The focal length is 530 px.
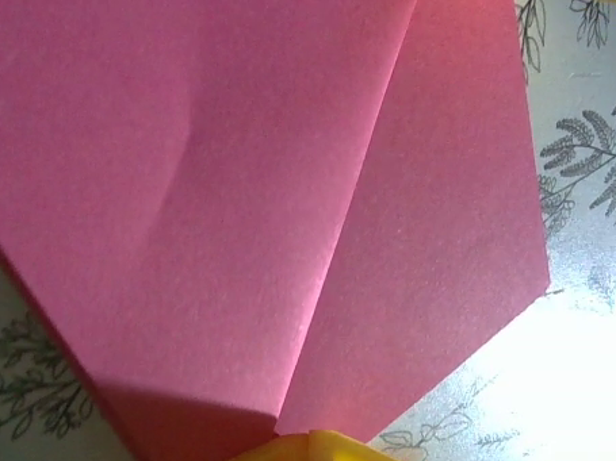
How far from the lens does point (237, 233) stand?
7.6cm

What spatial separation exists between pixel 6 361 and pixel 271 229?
3.9cm

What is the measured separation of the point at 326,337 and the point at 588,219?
0.256 ft

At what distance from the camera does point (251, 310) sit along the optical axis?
7.9 centimetres

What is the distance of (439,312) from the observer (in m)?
0.105

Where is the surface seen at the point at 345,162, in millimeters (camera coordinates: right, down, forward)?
(6, -11, 85)

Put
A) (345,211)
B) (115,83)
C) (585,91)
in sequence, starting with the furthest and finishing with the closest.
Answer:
(585,91)
(345,211)
(115,83)

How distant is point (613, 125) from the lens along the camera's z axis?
4.96 inches

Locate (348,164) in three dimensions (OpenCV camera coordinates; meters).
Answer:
(0.006, -0.010, 0.085)

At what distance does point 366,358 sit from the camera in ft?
0.313

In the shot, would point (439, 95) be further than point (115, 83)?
Yes

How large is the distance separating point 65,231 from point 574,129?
0.347ft

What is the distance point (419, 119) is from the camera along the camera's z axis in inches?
3.61

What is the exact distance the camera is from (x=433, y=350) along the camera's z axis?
0.348ft

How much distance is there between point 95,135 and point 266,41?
2.6 cm

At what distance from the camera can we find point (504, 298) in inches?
4.55

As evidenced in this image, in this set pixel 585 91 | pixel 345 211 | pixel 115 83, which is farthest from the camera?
pixel 585 91

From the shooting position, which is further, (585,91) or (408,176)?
(585,91)

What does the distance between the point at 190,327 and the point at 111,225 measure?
1.8 centimetres

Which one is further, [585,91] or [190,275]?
[585,91]

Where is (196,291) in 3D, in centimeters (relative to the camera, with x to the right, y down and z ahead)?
(-1.6, 0.9, 7.3)

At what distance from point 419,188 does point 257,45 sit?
0.127ft

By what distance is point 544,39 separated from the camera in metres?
0.106
